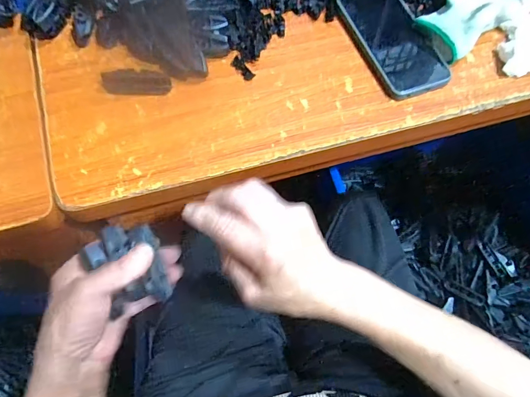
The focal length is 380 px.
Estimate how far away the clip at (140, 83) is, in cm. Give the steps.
Endpoints: (101, 81), (172, 81)
Actual size ≈ 7.8 cm
Apparent size = 172 - 101 = 71 px
Distance from the camera = focal length × actual size / apparent size = 380 × 7.8 / 71 = 41.7 cm
